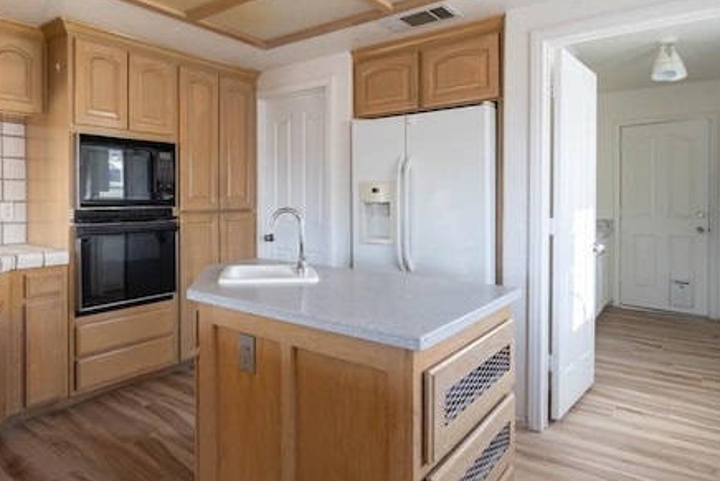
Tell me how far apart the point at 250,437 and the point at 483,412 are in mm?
764

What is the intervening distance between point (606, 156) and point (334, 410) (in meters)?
5.12

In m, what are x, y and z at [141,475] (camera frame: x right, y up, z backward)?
(-1.01, -1.07, -2.09)

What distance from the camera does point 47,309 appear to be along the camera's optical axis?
2.46 m

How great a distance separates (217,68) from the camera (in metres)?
3.30

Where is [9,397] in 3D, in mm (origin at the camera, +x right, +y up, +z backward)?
(-1899, -846, -2342)

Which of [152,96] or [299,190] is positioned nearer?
[152,96]

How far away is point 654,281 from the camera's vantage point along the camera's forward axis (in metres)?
5.28

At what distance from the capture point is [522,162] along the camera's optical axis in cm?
263

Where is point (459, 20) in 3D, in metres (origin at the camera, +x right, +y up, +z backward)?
(0.57, 1.29, -2.65)

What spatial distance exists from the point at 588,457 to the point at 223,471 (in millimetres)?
1808

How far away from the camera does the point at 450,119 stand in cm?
270

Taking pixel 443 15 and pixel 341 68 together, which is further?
pixel 341 68

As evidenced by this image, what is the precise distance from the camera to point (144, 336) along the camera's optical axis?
9.71ft

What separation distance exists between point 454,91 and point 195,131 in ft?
6.01

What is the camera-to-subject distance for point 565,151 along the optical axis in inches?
106

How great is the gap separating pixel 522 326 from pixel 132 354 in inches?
94.2

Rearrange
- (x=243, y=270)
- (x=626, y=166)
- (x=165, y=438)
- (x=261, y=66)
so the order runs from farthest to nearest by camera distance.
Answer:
(x=626, y=166)
(x=261, y=66)
(x=165, y=438)
(x=243, y=270)

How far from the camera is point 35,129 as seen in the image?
262 cm

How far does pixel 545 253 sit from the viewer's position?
105 inches

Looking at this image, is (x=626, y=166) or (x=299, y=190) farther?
(x=626, y=166)

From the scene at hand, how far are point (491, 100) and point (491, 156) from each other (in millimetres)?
340

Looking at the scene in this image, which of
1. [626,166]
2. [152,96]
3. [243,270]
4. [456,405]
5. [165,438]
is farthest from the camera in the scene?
[626,166]
